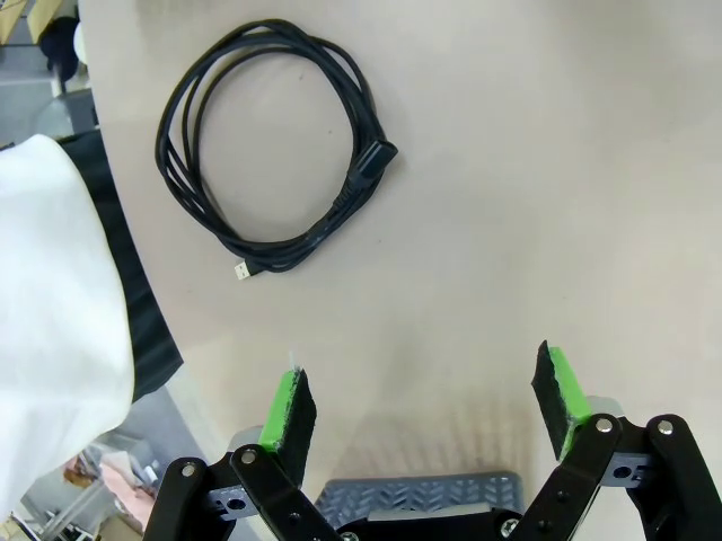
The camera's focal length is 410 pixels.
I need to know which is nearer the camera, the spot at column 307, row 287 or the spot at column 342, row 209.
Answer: The spot at column 342, row 209, I think.
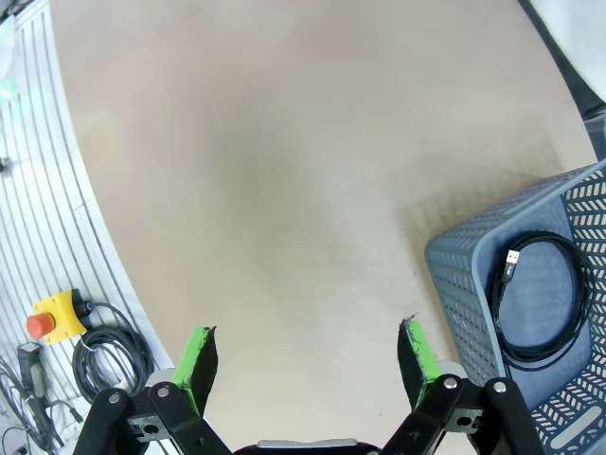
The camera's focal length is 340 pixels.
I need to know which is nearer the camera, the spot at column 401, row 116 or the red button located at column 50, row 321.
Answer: The spot at column 401, row 116, I think.
